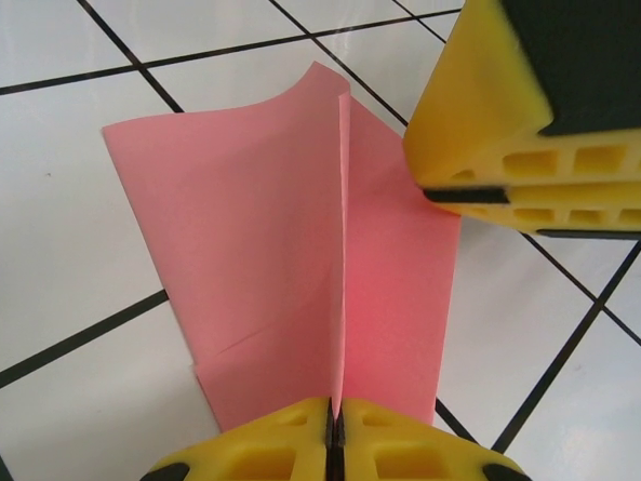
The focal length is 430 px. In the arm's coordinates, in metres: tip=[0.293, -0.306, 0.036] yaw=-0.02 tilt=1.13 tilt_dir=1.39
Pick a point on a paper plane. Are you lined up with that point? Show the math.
Paper plane: at (269, 254)
Spot straight below the gripper: (302, 448)
Gap right in the picture ≈ -0.015 m
Gap up in the picture ≈ 0.061 m
Picture right, in the arm's axes = (cos(yaw), sin(yaw)) = (cos(-0.02), sin(-0.02)) = (1.000, -0.020)
Picture up, in the arm's axes = (-sin(yaw), cos(yaw)) = (0.020, 1.000)
Move = gap right * picture right + gap up * picture up = -0.015 * (1.000, -0.020) + 0.061 * (0.020, 1.000) = (-0.014, 0.061) m
New position = tip + move = (0.293, -0.306) + (-0.014, 0.061) = (0.279, -0.245) m
Distance to move = sqrt((-0.014)^2 + 0.061^2) = 0.063 m
Lined up (within 0.02 m)? 0.063 >= 0.02, so no
